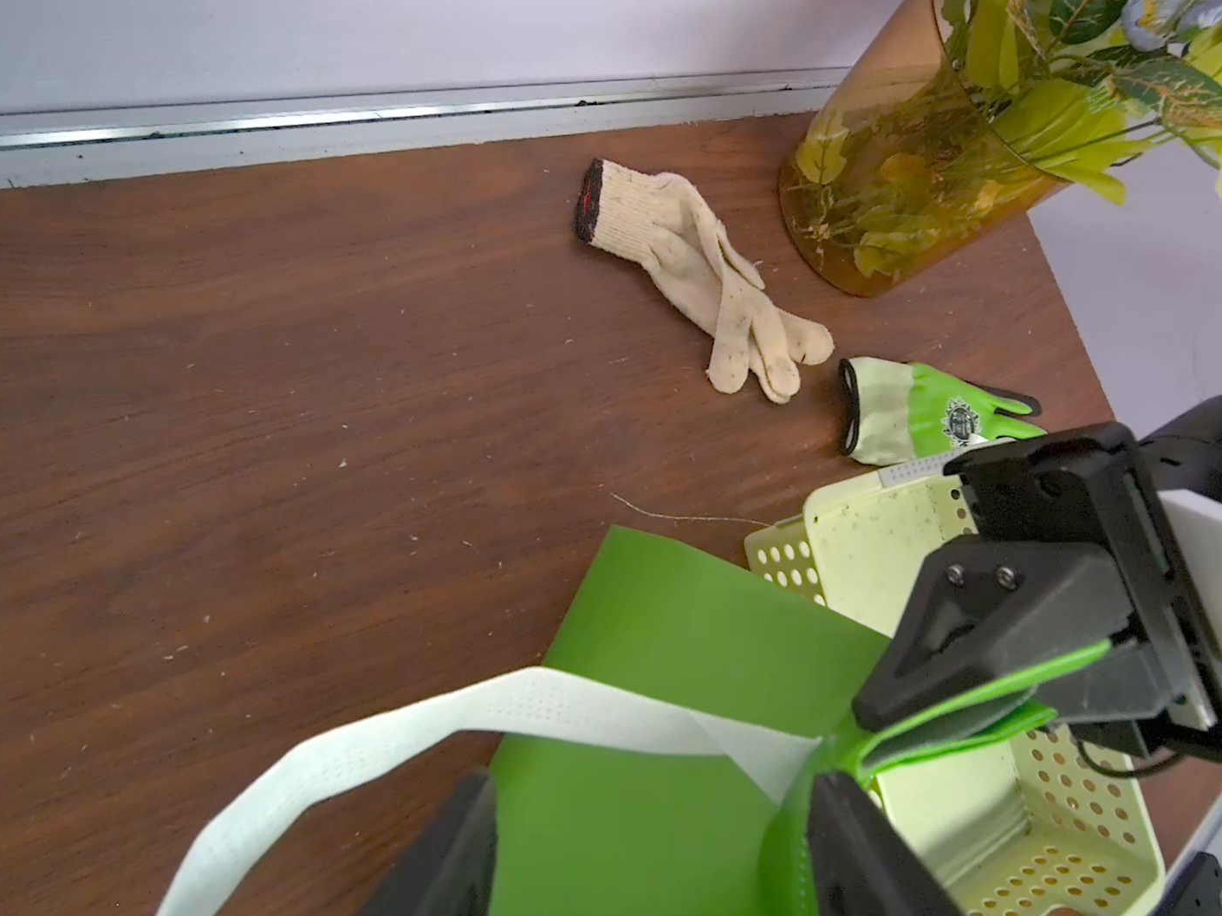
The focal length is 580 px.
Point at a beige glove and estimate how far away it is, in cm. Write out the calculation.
Position in the image: (643, 215)
Opposite edges: (591, 165), (798, 387)
Apparent size = sqrt((798 - 591)**2 + (387 - 165)**2) = 304 px
Real size ~ 21.2 cm
Distance from the camera = focal length * real size / apparent size = 580 * 21.2 / 304 = 40.4 cm
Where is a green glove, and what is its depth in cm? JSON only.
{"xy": [920, 413], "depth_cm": 46.8}
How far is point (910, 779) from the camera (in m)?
0.42
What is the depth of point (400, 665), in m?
0.31
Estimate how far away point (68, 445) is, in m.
0.28
